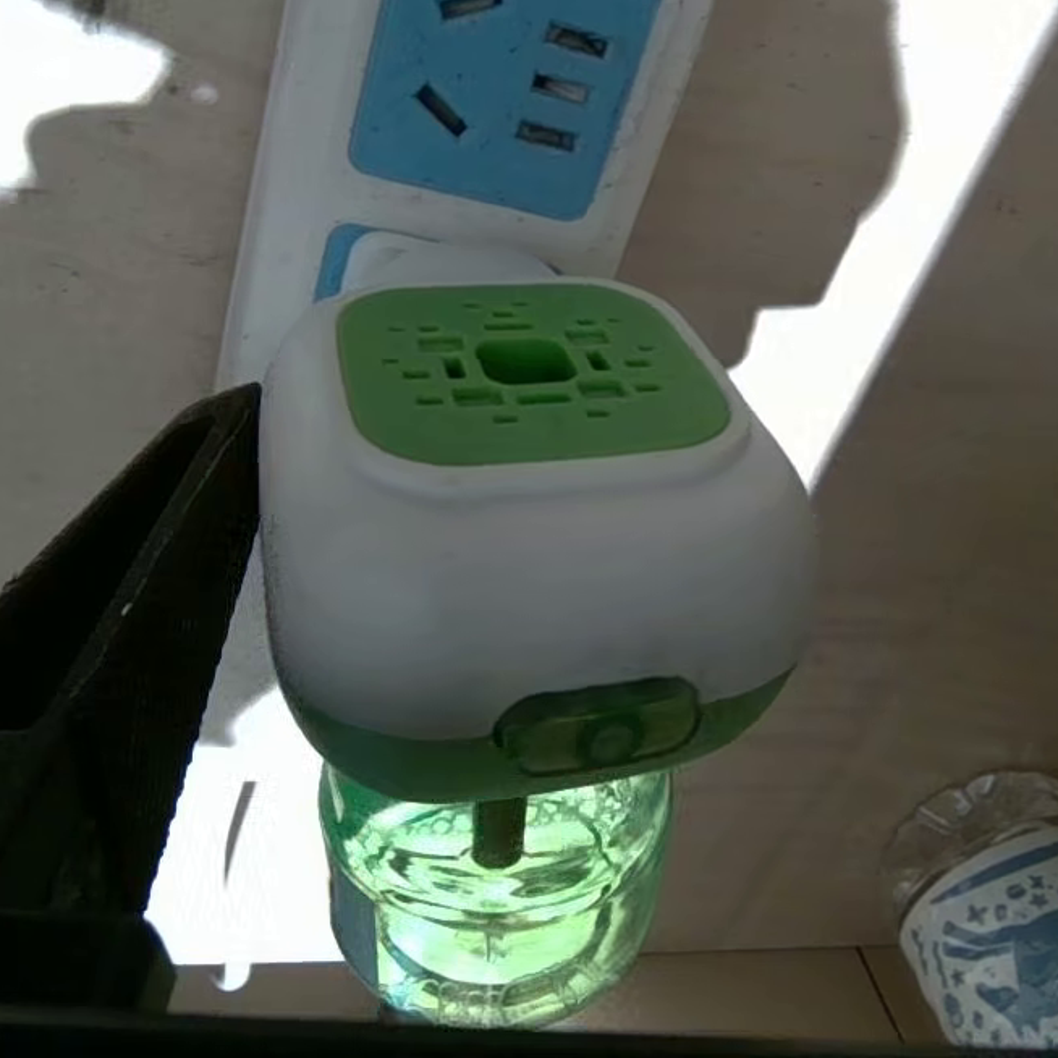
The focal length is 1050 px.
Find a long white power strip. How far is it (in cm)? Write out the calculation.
Position in the image: (313, 185)
Edge pixels: (268, 103), (651, 174)
Size in pixels = sqrt((651 - 268)^2 + (174 - 103)^2) = 390 px
True size ≈ 5.9 cm
Distance = focal length * true size / size in pixels = 1050 * 5.9 / 390 = 15.9 cm
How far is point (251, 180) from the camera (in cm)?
16.4
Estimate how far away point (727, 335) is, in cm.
20.3
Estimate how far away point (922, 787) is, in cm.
31.3
